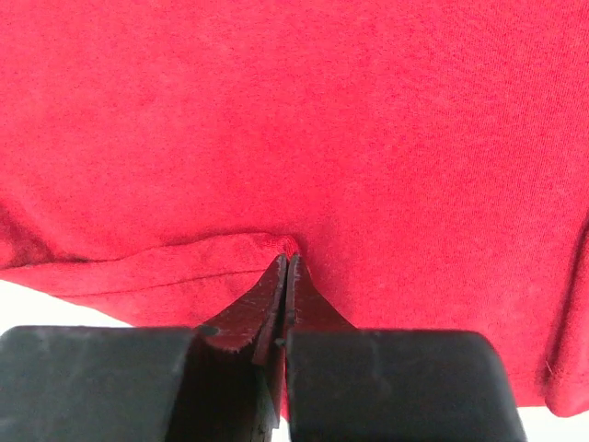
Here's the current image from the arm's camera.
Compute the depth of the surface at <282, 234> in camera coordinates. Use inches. 6.1 inches.
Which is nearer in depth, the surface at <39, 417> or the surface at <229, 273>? The surface at <39, 417>.
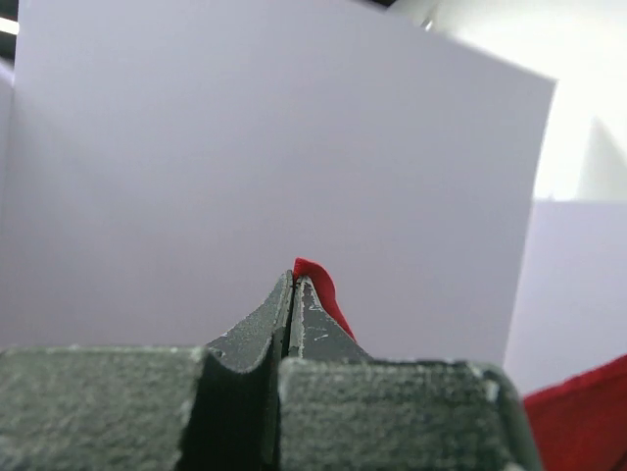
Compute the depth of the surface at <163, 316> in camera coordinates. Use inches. 30.4 inches.
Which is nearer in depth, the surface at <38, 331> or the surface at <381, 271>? The surface at <38, 331>.
